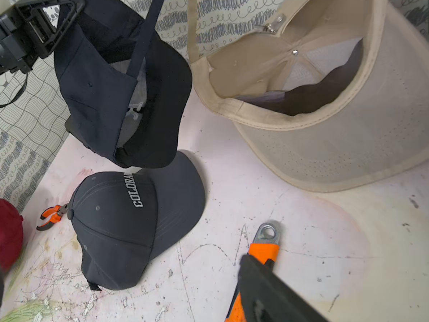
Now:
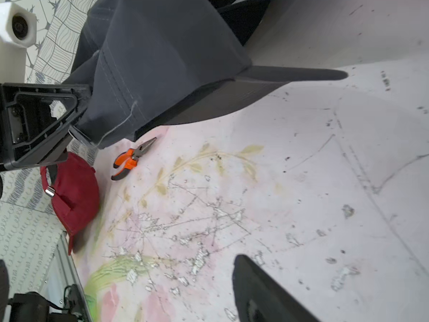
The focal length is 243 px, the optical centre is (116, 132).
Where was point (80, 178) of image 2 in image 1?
[8, 225]
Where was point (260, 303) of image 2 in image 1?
on the gripper
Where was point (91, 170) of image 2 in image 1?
[20, 218]
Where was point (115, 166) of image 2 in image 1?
[42, 218]
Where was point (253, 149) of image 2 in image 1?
hidden
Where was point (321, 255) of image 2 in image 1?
[154, 300]
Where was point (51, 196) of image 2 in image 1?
out of view
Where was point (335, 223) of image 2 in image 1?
[163, 280]
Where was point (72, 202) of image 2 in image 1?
out of view
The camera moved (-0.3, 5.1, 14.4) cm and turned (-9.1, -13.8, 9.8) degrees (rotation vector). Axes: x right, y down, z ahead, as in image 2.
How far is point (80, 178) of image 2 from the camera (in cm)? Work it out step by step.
In image 1: (8, 225)
Lens distortion: small, but non-square pixels can throw off triangulation
Depth ≈ 54.4 cm
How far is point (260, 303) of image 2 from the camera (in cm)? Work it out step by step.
In image 1: it moves with the camera, so can't triangulate
Depth ≈ 8.2 cm
